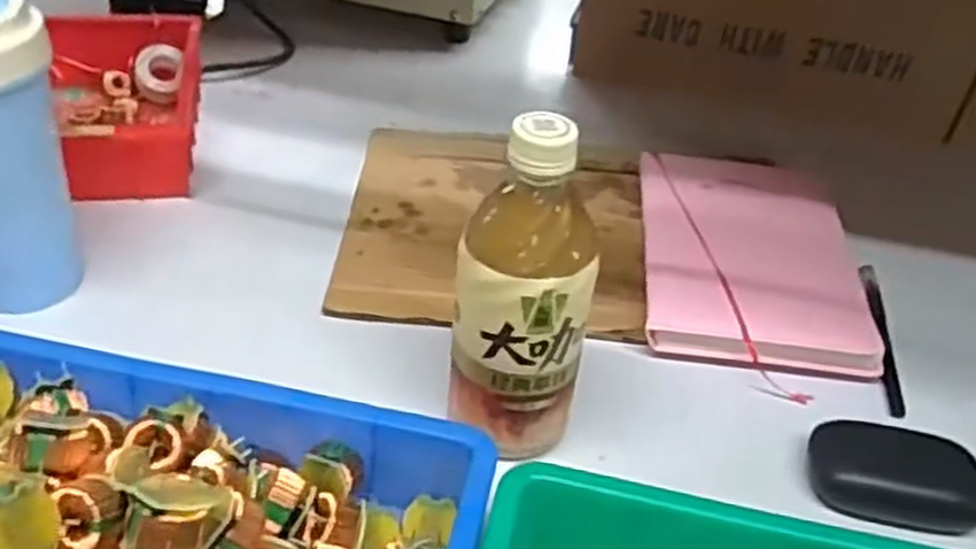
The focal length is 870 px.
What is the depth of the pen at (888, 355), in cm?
57.0
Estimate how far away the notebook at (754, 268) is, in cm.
60.5
